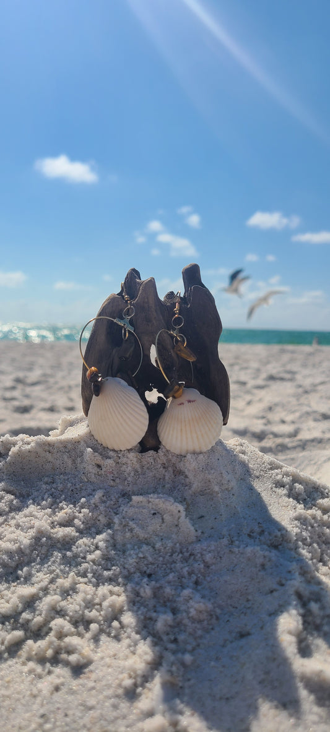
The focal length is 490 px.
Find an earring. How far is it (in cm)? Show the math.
Pixel: (186, 404)
Edge pixels: (177, 293), (193, 452)
Size in pixels = √((193 − 177)² + (452 − 293)²) = 160 px
Actual size ≈ 7.7 cm
Depth = focal length × actual size ÷ size in pixels = 490 × 7.7 ÷ 160 = 23.6 cm
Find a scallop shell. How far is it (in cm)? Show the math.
Pixel: (117, 415)
Edge pixels: (111, 377), (123, 449)
Size in pixels = √((123 − 111)² + (449 − 377)²) = 73 px
Actual size ≈ 3.5 cm
Depth = focal length × actual size ÷ size in pixels = 490 × 3.5 ÷ 73 = 23.5 cm
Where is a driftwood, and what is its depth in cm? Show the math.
Pixel: (147, 331)
Edge pixels: (111, 295), (228, 418)
Size in pixels = √((228 − 111)² + (418 − 295)²) = 170 px
Actual size ≈ 8.9 cm
Depth = focal length × actual size ÷ size in pixels = 490 × 8.9 ÷ 170 = 25.7 cm
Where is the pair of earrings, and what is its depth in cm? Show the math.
Pixel: (130, 410)
Edge pixels: (79, 347), (210, 447)
Size in pixels = √((210 − 79)² + (447 − 347)²) = 165 px
Actual size ≈ 7.9 cm
Depth = focal length × actual size ÷ size in pixels = 490 × 7.9 ÷ 165 = 23.5 cm
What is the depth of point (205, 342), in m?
0.260
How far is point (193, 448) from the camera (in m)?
0.238
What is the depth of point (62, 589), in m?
0.189
